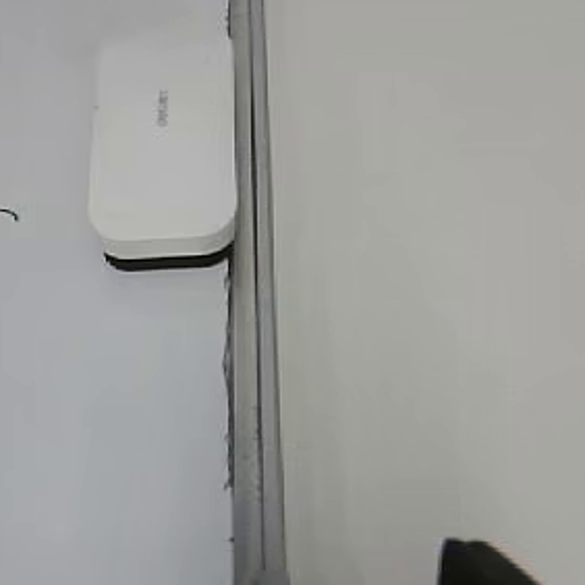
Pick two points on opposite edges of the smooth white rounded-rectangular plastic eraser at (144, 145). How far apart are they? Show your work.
Physical span ≈ 6.3 cm
Edge pixels: (92, 145), (233, 145)
Span in pixels = 233 − 92 = 141 px
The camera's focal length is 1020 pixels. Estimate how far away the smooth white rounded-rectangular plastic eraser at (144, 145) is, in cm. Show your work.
Depth = focal length × physical span / span in pixels = 1020 × 6.3 / 141 = 45.6 cm
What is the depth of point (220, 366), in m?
0.398
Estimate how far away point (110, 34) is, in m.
0.526
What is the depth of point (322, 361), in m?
0.406
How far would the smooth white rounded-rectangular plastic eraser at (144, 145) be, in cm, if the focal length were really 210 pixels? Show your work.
Depth = focal length × physical span / span in pixels = 210 × 6.3 / 141 = 9.4 cm
